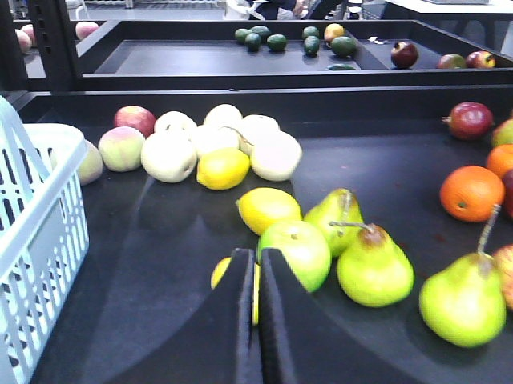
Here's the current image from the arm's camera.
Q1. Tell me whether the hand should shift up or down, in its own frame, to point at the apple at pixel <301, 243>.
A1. Down.

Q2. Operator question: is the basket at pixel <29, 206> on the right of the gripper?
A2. No.

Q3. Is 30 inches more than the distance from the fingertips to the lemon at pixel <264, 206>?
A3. Yes.

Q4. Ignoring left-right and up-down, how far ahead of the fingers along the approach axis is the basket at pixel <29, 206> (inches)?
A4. 7.5 inches.

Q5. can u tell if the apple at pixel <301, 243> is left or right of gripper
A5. Right.

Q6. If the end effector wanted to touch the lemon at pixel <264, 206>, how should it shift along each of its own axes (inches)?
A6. Right 0.6 inches, down 5.5 inches and forward 14.0 inches.

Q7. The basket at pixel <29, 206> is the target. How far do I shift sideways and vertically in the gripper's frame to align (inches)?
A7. Left 7.0 inches and down 2.4 inches.

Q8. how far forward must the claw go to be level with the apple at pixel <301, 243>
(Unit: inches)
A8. 10.4 inches.

